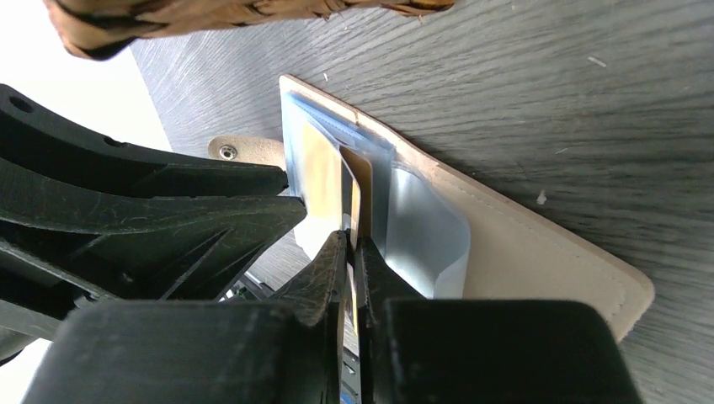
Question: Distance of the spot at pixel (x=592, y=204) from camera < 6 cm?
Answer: no

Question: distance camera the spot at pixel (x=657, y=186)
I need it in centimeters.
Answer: That's 6.9 cm.

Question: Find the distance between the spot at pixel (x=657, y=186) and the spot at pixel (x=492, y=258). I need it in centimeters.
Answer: My estimate is 4.7 cm.

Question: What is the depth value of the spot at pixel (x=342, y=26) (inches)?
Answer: Its depth is about 5.0 in.

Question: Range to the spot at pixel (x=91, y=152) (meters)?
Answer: Looks like 0.145 m.

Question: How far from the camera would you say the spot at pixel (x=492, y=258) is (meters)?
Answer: The spot at pixel (x=492, y=258) sits about 0.108 m away.

